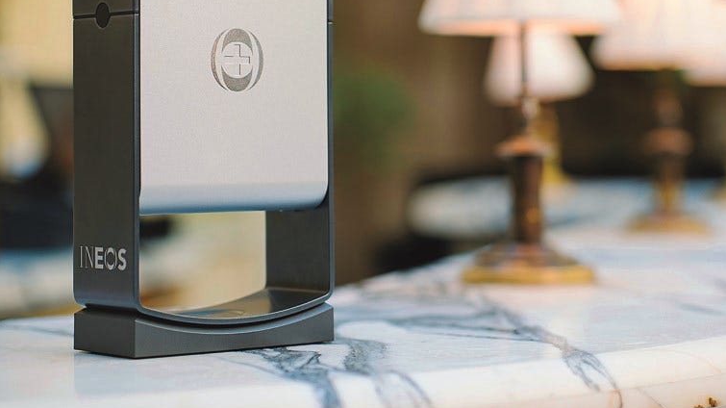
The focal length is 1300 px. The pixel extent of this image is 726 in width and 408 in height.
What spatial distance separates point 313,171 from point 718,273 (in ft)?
2.35

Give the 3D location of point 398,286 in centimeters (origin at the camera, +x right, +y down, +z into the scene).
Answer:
(4, 9, 149)

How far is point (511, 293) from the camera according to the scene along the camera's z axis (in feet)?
4.68

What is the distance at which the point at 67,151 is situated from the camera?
3.27 m

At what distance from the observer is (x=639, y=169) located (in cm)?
792

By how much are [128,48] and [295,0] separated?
15 cm

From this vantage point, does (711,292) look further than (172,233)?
No

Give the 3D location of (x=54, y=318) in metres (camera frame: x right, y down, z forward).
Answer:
(-0.29, 0.11, 1.24)

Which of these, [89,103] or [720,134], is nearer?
[89,103]

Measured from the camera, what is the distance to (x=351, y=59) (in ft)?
29.0

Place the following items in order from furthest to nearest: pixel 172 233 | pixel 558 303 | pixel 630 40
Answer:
1. pixel 172 233
2. pixel 630 40
3. pixel 558 303

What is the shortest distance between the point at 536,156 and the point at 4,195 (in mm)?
1957

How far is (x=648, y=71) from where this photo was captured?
24.4 ft

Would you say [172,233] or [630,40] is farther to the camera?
[172,233]

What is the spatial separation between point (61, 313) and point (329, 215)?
2.03 meters

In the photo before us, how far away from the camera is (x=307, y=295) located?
106 centimetres

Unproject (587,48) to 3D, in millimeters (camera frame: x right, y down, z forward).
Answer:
(1594, -1106, 9140)

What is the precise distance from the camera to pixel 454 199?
4.30 m

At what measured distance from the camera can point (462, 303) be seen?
1327mm

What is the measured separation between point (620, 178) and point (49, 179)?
17.2 feet

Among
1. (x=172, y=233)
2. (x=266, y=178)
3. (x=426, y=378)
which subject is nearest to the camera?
(x=426, y=378)

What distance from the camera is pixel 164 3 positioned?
954 mm

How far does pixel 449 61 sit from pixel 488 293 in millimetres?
7969
